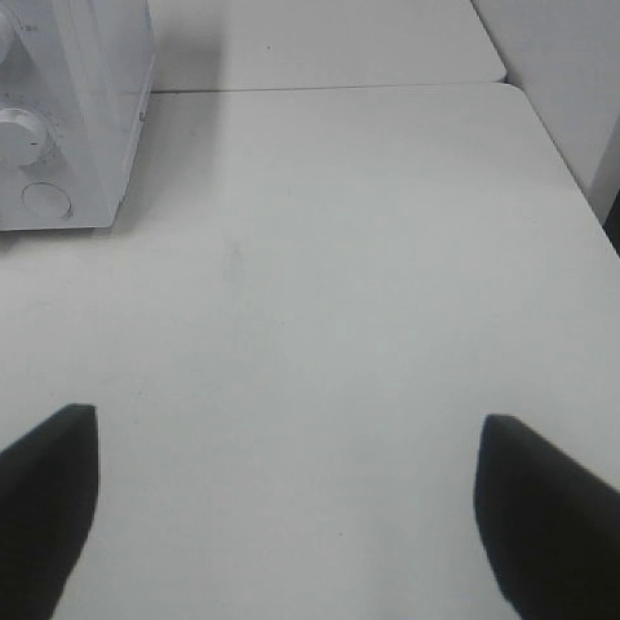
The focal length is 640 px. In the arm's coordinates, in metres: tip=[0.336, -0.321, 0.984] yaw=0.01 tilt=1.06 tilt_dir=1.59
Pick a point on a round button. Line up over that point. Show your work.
Round button: at (43, 199)
Going straight down, the gripper lands: below the image
Offset right in the image: about -0.189 m
Offset up in the image: about 0.320 m
Image right, in the arm's axes = (cos(yaw), sin(yaw)) = (cos(0.01), sin(0.01)) = (1.000, 0.010)
Image up, in the arm's axes = (-sin(yaw), cos(yaw)) = (-0.010, 1.000)
Move = offset right * image right + offset up * image up = -0.189 * (1.000, 0.010) + 0.320 * (-0.010, 1.000) = (-0.192, 0.318) m
Goal = tip + move = (0.336, -0.321) + (-0.192, 0.318) = (0.144, -0.003) m
Length of the move = sqrt((-0.192)^2 + 0.318^2) = 0.371 m
Lined up already (within 0.02 m)? 0.371 >= 0.02, so no
